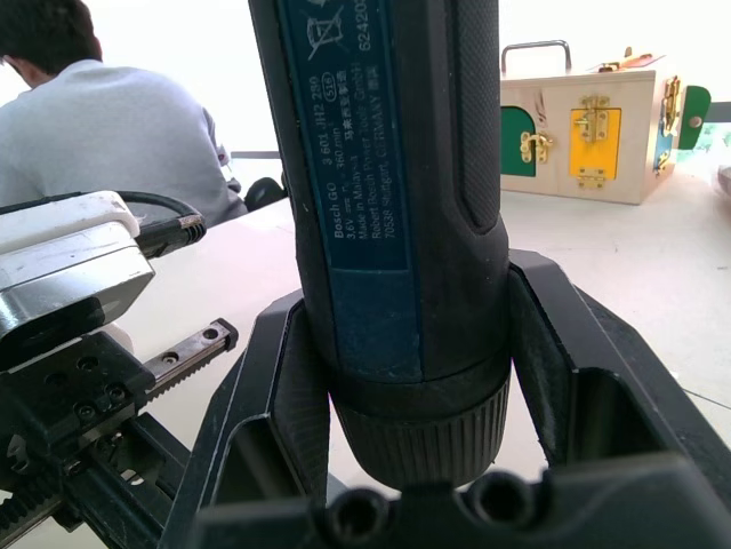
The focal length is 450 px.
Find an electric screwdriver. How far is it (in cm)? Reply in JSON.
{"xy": [384, 86], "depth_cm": 5.8}
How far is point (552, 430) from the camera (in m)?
0.07
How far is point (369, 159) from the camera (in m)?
0.06
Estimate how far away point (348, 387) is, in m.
0.08
